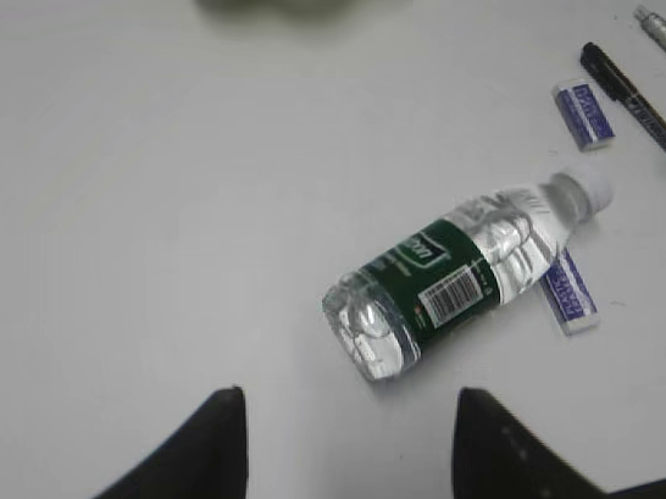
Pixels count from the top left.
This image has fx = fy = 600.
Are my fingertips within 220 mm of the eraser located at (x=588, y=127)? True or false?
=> False
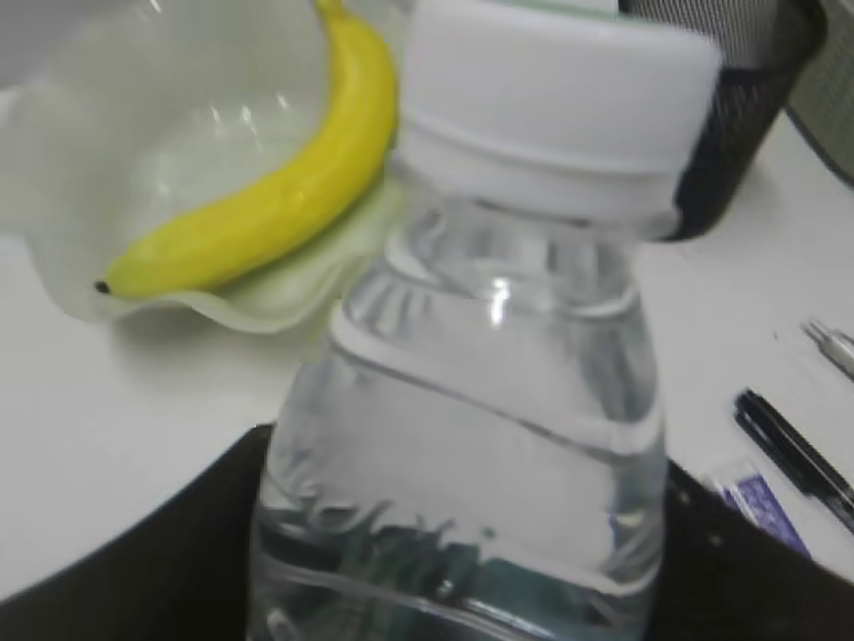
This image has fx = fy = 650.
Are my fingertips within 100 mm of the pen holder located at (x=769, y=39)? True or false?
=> False
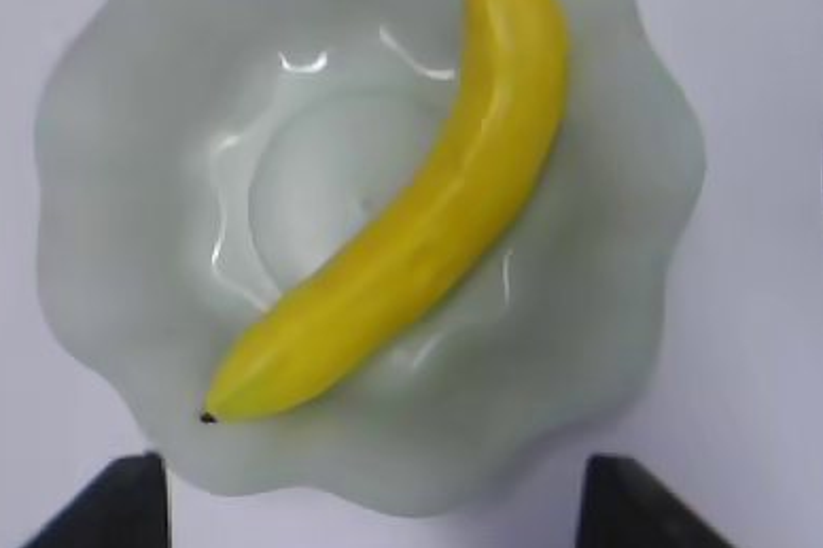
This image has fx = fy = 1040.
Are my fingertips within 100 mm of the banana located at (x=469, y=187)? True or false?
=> False
